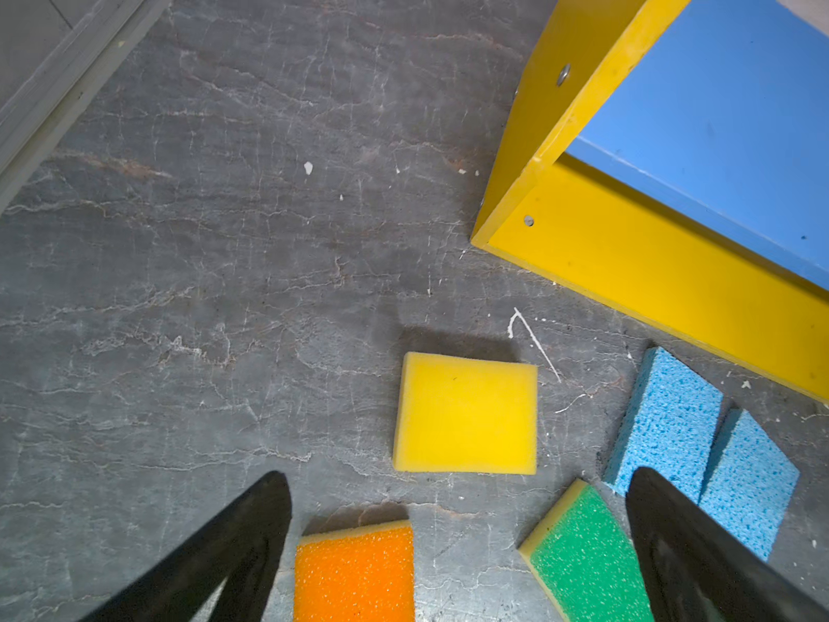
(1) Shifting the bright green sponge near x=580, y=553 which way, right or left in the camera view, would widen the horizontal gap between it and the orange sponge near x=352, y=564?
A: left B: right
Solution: B: right
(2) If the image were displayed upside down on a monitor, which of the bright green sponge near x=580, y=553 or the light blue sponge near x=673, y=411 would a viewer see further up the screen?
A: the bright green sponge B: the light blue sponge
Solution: A: the bright green sponge
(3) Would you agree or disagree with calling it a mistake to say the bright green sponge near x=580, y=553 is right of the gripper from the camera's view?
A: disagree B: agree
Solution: A: disagree
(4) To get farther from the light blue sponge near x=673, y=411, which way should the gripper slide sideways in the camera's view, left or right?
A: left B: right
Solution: A: left
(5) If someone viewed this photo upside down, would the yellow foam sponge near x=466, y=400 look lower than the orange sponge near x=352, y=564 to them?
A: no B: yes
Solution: B: yes
